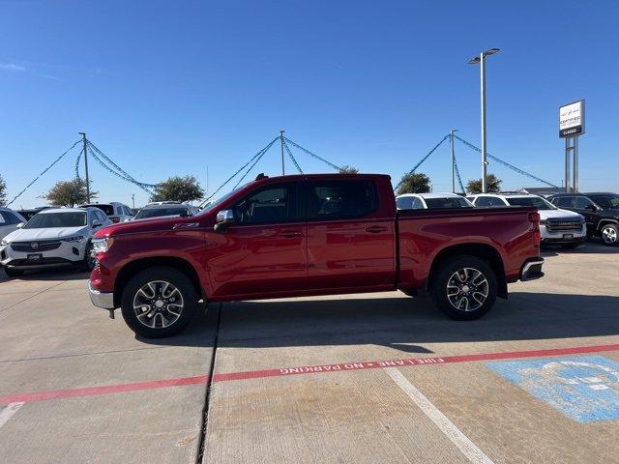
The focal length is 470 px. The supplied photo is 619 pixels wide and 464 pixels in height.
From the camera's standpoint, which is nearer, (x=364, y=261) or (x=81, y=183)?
(x=364, y=261)

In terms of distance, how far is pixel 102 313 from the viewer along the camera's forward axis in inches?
285

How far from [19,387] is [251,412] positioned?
2.37 metres

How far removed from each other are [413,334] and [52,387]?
12.5ft

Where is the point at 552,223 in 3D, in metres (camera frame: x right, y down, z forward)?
(6.93, -0.23, 13.52)

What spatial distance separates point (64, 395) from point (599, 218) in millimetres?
15965

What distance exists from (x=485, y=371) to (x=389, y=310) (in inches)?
97.8

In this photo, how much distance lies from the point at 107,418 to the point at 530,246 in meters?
5.32

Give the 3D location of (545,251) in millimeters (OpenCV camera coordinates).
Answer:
(7059, 594, 14211)

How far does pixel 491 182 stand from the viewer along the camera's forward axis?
1999 inches

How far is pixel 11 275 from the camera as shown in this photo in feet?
38.9

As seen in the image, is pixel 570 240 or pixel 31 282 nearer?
pixel 31 282

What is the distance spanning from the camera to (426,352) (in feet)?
16.4

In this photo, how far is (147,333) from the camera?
18.7 ft

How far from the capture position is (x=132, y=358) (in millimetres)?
5117

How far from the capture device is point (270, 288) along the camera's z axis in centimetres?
584

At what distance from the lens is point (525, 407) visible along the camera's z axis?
12.2 ft

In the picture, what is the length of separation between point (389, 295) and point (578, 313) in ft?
8.99

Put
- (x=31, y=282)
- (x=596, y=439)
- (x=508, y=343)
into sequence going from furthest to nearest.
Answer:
(x=31, y=282), (x=508, y=343), (x=596, y=439)

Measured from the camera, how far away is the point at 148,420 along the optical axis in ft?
12.0

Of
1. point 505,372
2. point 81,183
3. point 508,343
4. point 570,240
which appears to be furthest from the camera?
point 81,183

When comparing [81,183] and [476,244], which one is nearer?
[476,244]

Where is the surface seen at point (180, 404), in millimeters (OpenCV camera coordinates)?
(-1067, 1426, 3916)
